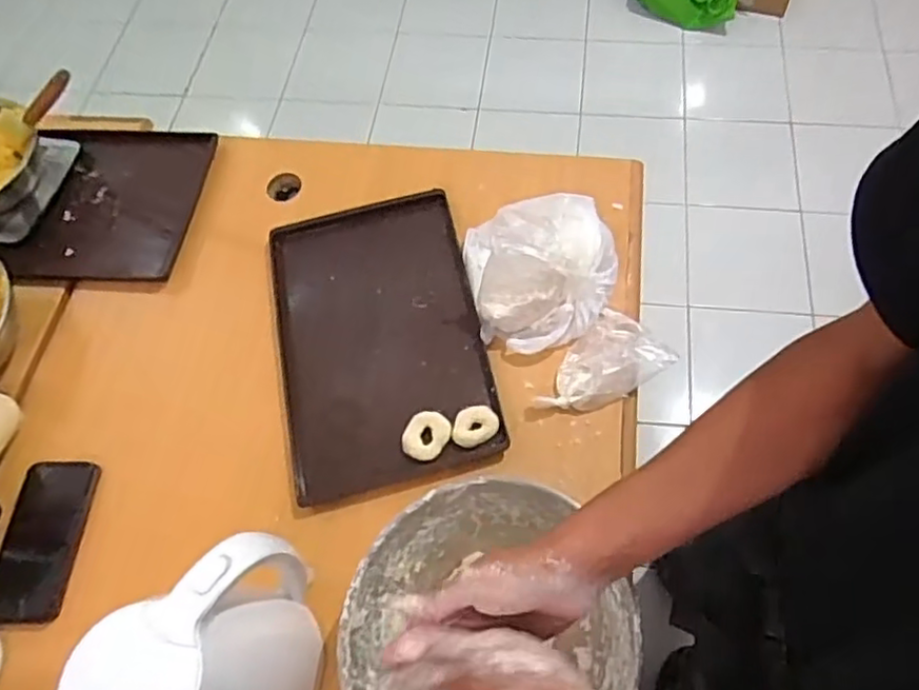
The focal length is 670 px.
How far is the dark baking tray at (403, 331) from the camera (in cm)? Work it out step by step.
Opposite edges: (332, 213), (401, 487)
True size ≈ 35.2 cm
Size in the image = √((401 - 332)² + (487 - 213)²) = 283 px
Depth = focal length · true size / size in the image = 670 · 35.2 / 283 = 83.3 cm
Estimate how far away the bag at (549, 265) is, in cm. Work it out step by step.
Opposite edges: (539, 196), (538, 354)
True size ≈ 19.2 cm
Size in the image = √((539 - 538)² + (354 - 196)²) = 158 px
Depth = focal length · true size / size in the image = 670 · 19.2 / 158 = 81.4 cm
